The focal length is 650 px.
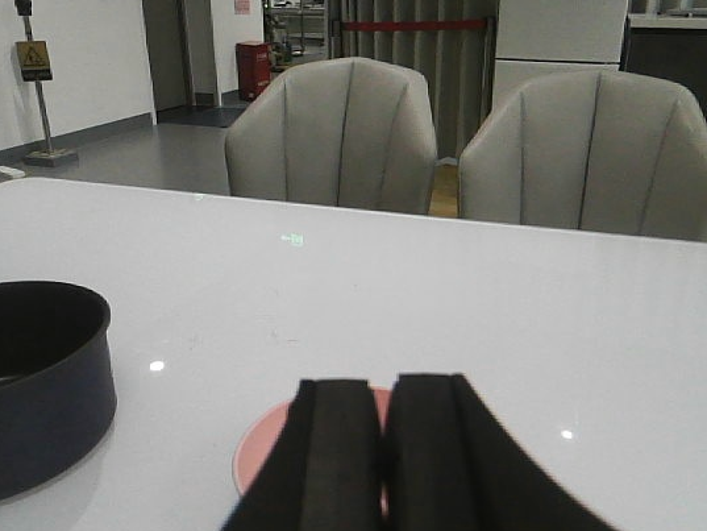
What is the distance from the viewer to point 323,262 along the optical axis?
79.1cm

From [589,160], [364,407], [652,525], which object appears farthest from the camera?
[589,160]

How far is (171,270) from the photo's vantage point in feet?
2.54

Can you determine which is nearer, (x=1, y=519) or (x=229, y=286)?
(x=1, y=519)

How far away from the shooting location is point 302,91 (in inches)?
57.09

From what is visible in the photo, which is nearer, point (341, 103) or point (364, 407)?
point (364, 407)

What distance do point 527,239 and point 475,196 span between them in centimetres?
40.0

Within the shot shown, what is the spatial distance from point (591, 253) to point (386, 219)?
287 millimetres

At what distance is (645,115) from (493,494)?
4.190 ft

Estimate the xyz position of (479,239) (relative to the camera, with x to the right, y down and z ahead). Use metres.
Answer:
(0.169, -0.035, 0.863)

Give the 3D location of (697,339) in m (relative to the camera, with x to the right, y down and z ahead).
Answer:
(0.325, 0.070, 0.613)

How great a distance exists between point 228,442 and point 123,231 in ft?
1.65

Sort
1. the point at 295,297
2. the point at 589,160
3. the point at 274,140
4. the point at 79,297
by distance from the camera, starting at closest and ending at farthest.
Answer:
the point at 79,297 → the point at 295,297 → the point at 589,160 → the point at 274,140

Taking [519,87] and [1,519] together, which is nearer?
[1,519]

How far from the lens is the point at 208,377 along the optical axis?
1.836ft

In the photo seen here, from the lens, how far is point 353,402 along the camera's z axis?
0.10 metres

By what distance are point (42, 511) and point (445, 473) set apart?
16.25 inches

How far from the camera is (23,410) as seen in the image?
40.8cm

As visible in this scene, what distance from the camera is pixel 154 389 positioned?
0.54 meters

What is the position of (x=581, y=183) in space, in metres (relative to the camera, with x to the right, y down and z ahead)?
(0.451, -0.162, 1.275)

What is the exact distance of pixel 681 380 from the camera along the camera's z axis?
21.67 inches

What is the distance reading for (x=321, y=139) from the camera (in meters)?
1.46

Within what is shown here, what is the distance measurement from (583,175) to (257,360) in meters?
0.91
